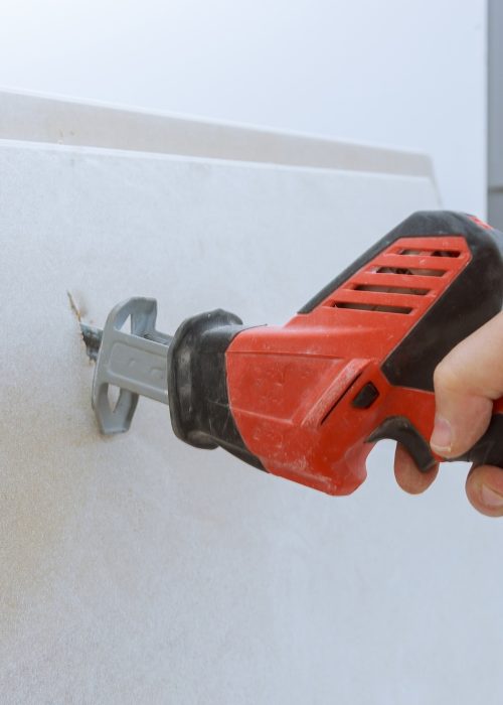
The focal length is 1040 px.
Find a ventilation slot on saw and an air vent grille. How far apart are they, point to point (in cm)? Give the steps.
Ventilation slot on saw: at (373, 307), depth ≈ 38.8 cm
Air vent grille: at (403, 277), depth ≈ 38.4 cm
Gap in the image plane ≈ 1.5 cm
Depth gap = 38.8 - 38.4 = 0.4 cm
Total distance = √(gap in the image plane² + depth gap²) = √(1.5² + 0.4²) = 1.6 cm
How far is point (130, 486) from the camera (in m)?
0.442
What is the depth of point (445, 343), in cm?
37.3
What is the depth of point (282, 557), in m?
0.498
